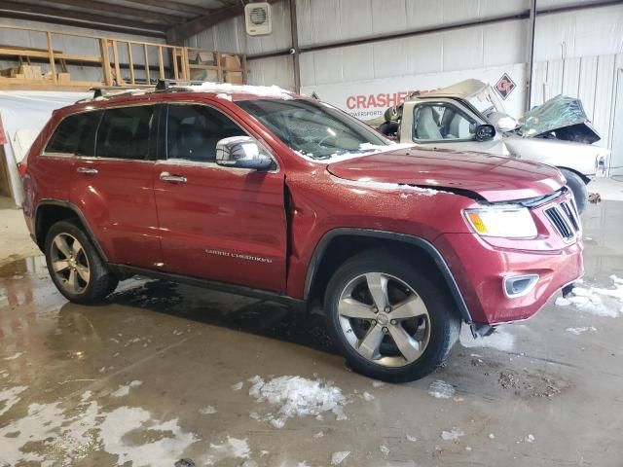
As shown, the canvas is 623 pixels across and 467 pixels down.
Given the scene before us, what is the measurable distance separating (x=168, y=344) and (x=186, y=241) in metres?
0.79

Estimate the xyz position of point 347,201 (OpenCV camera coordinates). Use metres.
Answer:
(0.20, -0.18, 2.85)

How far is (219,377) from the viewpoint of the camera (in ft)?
10.5

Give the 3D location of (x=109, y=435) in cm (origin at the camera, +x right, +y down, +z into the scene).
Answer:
(-106, 106, 264)

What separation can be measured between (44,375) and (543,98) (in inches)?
456

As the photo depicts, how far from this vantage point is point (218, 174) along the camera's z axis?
11.0 feet

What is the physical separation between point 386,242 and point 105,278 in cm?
268

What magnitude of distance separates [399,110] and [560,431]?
21.2ft

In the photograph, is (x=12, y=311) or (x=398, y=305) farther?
(x=12, y=311)

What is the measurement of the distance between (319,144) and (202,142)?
824 millimetres

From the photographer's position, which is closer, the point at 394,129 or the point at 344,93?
the point at 394,129

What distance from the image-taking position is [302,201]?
3020 millimetres

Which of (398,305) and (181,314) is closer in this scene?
(398,305)

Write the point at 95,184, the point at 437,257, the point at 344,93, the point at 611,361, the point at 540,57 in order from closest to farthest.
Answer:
the point at 437,257 < the point at 611,361 < the point at 95,184 < the point at 540,57 < the point at 344,93

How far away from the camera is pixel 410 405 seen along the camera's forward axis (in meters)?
2.79

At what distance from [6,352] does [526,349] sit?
3701 mm

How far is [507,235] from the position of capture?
2.61 metres

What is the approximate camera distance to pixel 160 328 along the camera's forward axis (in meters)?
4.01

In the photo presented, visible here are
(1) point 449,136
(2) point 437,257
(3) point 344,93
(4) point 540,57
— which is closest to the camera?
(2) point 437,257

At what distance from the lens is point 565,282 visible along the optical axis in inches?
110

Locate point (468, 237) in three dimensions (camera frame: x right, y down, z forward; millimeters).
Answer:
(801, 22, 2562)

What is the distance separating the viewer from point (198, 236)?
3529 millimetres

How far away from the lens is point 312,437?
2553mm
